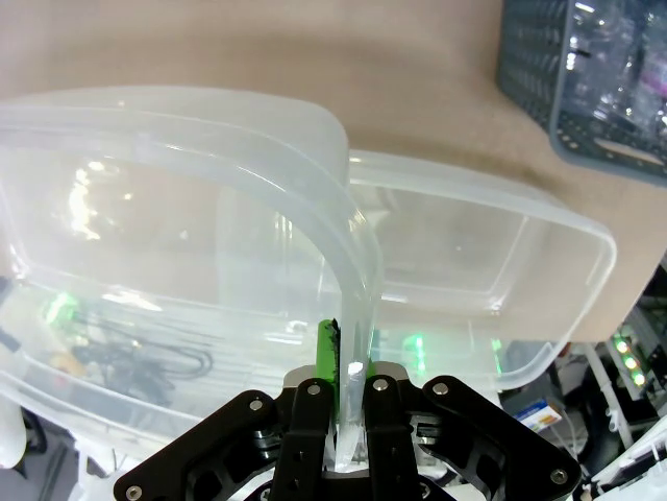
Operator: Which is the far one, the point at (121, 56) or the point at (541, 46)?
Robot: The point at (121, 56).
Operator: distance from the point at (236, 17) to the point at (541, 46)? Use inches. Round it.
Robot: Approx. 9 inches.
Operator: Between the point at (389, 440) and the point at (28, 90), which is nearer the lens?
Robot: The point at (389, 440).
